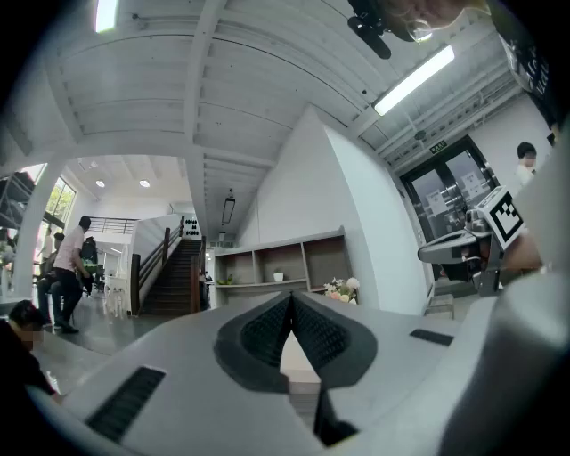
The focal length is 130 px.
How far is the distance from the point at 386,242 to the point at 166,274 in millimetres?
5135

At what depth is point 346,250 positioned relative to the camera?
0.754m

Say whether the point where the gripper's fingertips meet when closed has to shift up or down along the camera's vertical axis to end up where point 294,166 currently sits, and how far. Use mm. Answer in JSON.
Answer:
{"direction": "up", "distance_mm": 770}

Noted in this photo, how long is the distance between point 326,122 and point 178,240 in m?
6.600

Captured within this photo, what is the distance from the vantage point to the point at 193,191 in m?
2.291

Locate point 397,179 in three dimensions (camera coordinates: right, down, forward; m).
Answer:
(2.372, -1.024, 2.337)

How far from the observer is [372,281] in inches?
26.33

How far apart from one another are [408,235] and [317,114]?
69.50 inches

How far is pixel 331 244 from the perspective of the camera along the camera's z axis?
858 millimetres

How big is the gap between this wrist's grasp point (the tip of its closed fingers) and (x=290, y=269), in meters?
0.801

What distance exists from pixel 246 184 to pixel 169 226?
4.053 m

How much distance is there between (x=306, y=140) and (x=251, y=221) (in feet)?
7.313

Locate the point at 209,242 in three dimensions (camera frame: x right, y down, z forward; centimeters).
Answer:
(-333.4, 68.0, 528.7)

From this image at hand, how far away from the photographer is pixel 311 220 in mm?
1204

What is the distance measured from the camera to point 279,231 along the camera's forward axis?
1.764m

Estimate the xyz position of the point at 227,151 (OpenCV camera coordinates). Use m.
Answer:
(-0.817, -1.025, 1.608)

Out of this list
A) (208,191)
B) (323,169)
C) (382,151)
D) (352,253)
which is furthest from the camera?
(208,191)

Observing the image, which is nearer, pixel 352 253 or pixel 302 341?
pixel 302 341

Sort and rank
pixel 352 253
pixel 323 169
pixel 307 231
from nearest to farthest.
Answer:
1. pixel 352 253
2. pixel 323 169
3. pixel 307 231

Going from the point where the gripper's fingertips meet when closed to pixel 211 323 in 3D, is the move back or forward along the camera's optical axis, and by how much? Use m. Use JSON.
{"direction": "back", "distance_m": 0.053}

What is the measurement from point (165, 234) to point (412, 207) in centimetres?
720.1

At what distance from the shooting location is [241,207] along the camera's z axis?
347.6 cm

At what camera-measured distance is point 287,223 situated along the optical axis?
1.587m

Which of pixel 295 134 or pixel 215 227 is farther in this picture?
pixel 215 227

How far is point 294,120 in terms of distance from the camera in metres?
1.509

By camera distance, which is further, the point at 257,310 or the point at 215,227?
the point at 215,227

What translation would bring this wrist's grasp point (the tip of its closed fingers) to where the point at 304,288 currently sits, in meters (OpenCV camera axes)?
(0.098, 0.338, 0.700)
